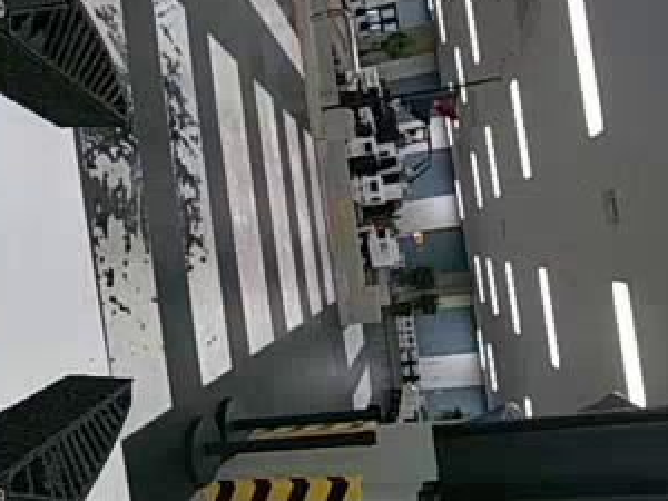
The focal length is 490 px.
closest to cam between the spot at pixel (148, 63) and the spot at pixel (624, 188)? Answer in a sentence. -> The nearer to the camera, of the spot at pixel (148, 63) and the spot at pixel (624, 188), is the spot at pixel (148, 63).
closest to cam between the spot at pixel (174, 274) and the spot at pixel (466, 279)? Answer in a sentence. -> The nearer to the camera, of the spot at pixel (174, 274) and the spot at pixel (466, 279), is the spot at pixel (174, 274).
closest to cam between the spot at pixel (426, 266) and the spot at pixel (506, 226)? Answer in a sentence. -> The nearer to the camera, of the spot at pixel (426, 266) and the spot at pixel (506, 226), is the spot at pixel (506, 226).
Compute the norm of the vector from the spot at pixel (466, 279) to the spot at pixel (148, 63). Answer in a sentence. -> The distance of the spot at pixel (466, 279) from the spot at pixel (148, 63) is about 13.12 metres.
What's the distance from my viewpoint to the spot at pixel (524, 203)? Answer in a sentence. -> The depth at the spot at pixel (524, 203) is 6.58 metres.
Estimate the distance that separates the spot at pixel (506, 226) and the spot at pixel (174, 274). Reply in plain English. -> Straight-line distance, the spot at pixel (506, 226) to the spot at pixel (174, 274): 6.75 metres.
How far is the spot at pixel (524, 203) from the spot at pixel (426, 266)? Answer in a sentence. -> The spot at pixel (524, 203) and the spot at pixel (426, 266) sit about 8.18 metres from each other.
